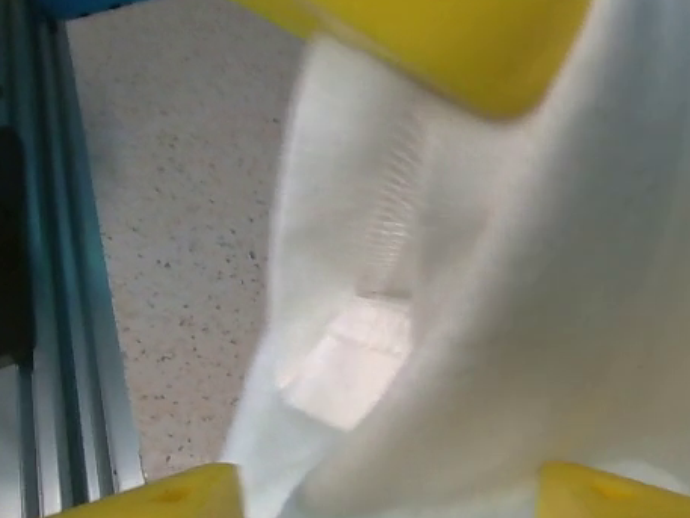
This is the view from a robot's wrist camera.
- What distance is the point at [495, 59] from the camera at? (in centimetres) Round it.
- roughly 5 centimetres
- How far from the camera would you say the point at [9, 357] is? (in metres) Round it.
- roughly 0.33 metres
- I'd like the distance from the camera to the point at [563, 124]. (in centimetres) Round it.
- roughly 6 centimetres
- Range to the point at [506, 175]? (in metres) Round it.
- roughly 0.06 metres
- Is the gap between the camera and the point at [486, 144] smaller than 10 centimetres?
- yes
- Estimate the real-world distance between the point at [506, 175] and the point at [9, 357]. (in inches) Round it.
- roughly 14 inches
